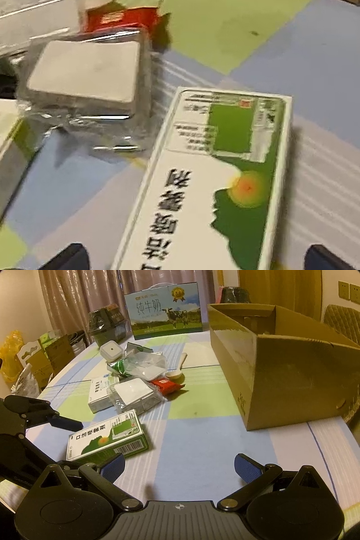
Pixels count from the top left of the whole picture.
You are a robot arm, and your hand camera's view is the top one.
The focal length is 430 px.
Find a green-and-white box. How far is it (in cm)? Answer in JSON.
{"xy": [200, 209], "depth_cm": 16.0}
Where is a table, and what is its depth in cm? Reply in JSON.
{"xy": [320, 28], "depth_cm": 26.8}
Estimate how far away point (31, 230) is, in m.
0.198
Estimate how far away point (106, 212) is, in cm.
20.0
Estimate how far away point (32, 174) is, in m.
0.219
